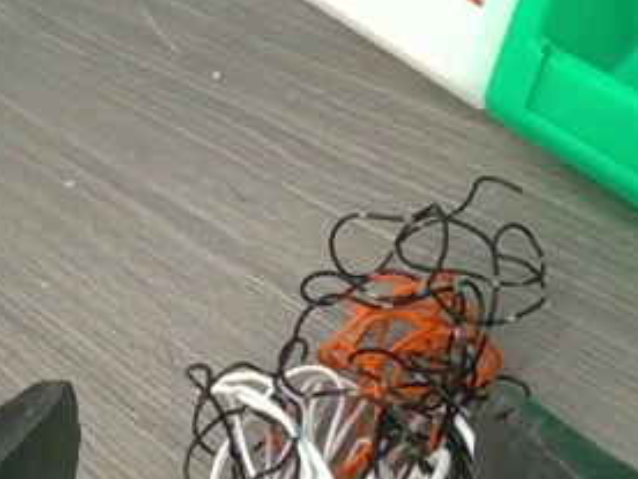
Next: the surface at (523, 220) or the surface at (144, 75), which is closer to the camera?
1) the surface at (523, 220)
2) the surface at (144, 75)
1) the surface at (523, 220)
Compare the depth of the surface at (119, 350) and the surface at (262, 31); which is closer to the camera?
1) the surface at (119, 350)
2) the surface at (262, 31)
1) the surface at (119, 350)
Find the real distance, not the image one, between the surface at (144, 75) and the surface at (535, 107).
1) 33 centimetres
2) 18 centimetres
2) 18 centimetres
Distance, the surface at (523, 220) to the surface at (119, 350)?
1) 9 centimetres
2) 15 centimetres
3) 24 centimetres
2) 15 centimetres
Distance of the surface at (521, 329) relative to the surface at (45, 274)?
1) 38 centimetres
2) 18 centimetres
2) 18 centimetres
